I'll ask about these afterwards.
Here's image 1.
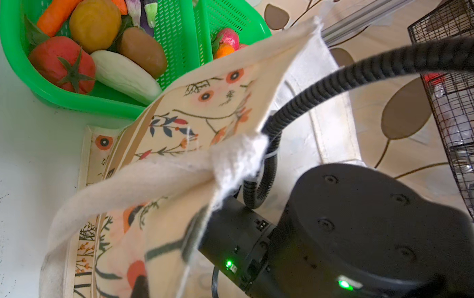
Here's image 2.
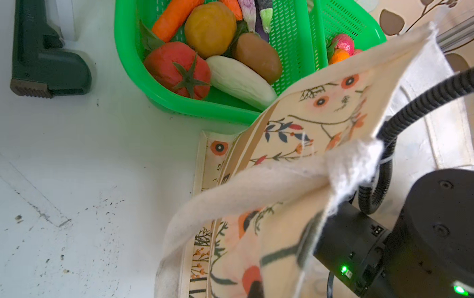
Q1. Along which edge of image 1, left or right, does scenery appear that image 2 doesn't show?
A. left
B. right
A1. B.

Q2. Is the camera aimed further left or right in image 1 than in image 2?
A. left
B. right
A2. B.

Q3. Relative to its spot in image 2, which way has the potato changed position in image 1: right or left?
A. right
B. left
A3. B.

